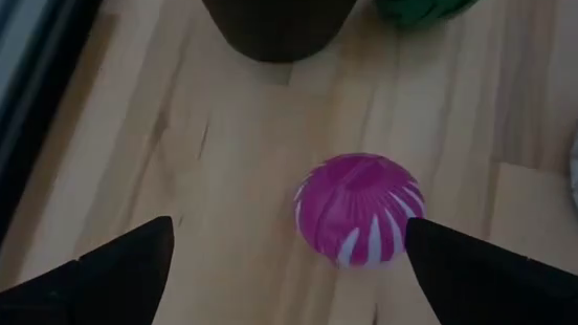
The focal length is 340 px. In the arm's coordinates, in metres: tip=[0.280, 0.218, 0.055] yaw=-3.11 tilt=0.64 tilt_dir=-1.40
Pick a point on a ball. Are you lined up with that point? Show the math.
Ball: at (359, 209)
Going straight down, the gripper lands at: (296, 250)
Error right in the image ~ 0.026 m
Error up in the image ~ 0.012 m
Image right, in the arm's axes = (cos(yaw), sin(yaw)) = (cos(-3.11), sin(-3.11)) = (-1.000, -0.032)
Image up, in the arm's axes = (-sin(yaw), cos(yaw)) = (0.032, -1.000)
Move = error right * image right + error up * image up = 0.026 * (-1.000, -0.032) + 0.012 * (0.032, -1.000) = (-0.026, -0.013) m
Goal = tip + move = (0.280, 0.218) + (-0.026, -0.013) = (0.254, 0.205) m
Distance to move = sqrt((-0.026)**2 + (-0.013)**2) = 0.029 m
Lined up (within 0.02 m)? 0.029 >= 0.02, so no
